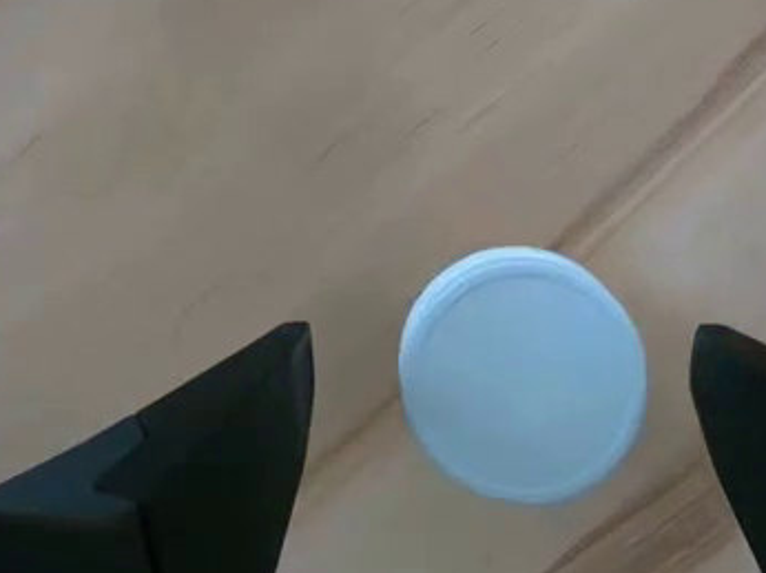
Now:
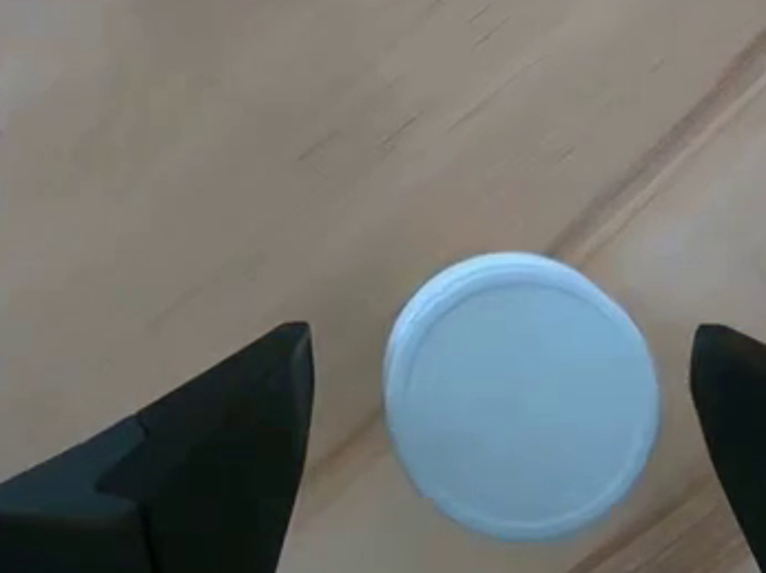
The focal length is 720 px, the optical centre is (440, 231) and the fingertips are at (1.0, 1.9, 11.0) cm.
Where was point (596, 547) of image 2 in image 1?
[599, 523]
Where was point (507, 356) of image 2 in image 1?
[509, 344]
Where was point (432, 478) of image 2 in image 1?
[445, 452]
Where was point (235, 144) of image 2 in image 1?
[256, 149]
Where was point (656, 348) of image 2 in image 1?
[647, 335]
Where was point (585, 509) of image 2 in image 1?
[577, 479]
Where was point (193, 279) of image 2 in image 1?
[215, 279]
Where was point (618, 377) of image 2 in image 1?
[611, 363]
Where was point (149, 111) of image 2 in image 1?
[175, 117]
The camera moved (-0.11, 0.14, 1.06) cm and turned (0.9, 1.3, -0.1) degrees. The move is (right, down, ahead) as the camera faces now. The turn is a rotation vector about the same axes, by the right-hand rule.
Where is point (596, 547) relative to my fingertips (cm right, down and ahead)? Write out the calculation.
Match in image 1: (599, 523)
Lens distortion: small
Without the rotation = (599, 523) rotated by (-0.9, -1.3, 0.1) degrees = (582, 535)
Parallax in x = 582 - 596 = -14 px
Pixels from centre = 582 - 440 = 142 px
Depth = (focal length * move right - pixels from centre * move ahead) / parallax = (720 * (-0.11) - 142 * 1.06) / (-14) = (-79.2 - 150.52) / (-14) = -229.72 / (-14) = 16.4 cm
Right of the camera = (x - centre x) * depth / focal length = (596 - 440) * 16.4 / 720 = 3.6 cm
Down from the camera = (y - centre y) * depth / focal length = (547 - 231) * 16.4 / 720 = 7.2 cm
Offset = (right, down, depth) - fingertips = (3.6, 7.2, 16.4) - (1.0, 1.9, 11.0) = (2.6, 5.3, 5.4) cm
If I closed now, would that point be between the fingertips? no
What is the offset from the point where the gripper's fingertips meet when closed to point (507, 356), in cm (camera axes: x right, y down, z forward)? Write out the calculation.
Match in image 1: (509, 344)
Lens distortion: small, but there's too little parallax to triangulate reliably
Estimated depth: about 10.7 cm
Right of the camera = (x - centre x) * depth / focal length = (507 - 440) * 10.7 / 720 = 1.0 cm
Down from the camera = (y - centre y) * depth / focal length = (356 - 231) * 10.7 / 720 = 1.9 cm
Offset = (right, down, depth) - fingertips = (1.0, 1.9, 10.7) - (1.0, 1.9, 11.0) = (0.0, 0.0, -0.3) cm
If I closed now, would that point be between the fingertips? yes
